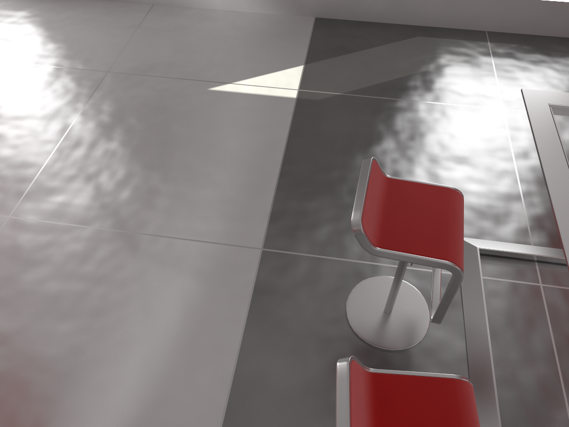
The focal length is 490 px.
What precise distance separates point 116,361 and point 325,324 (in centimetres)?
101

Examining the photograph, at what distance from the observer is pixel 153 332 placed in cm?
240

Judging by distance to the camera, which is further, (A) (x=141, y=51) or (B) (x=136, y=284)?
(A) (x=141, y=51)

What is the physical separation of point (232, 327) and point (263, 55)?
95.6 inches

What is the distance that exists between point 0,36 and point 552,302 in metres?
4.57

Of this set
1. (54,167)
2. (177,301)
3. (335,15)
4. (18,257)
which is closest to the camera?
(177,301)

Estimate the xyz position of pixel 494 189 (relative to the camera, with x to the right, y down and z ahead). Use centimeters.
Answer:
(129, -15, 303)

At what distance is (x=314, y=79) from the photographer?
149 inches

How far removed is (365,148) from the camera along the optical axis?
328 cm

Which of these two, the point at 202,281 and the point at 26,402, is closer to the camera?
the point at 26,402

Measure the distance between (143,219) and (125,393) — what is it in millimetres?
1019

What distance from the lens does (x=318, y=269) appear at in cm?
264

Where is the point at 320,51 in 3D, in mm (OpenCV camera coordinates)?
(294, -1324, 4041)

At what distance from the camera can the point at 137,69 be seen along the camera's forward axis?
387cm

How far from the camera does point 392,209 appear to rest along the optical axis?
194 centimetres

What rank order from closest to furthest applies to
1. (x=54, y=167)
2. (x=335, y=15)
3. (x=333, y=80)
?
(x=54, y=167)
(x=333, y=80)
(x=335, y=15)

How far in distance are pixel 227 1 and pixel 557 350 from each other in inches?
148

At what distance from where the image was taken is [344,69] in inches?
153

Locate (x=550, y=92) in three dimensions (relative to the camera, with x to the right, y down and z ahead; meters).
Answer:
(1.09, -0.49, 2.01)

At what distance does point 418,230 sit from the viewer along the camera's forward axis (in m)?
1.87

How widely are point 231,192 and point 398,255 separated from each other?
145 centimetres

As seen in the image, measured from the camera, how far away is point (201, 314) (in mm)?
2464

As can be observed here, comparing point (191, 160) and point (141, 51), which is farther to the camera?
point (141, 51)
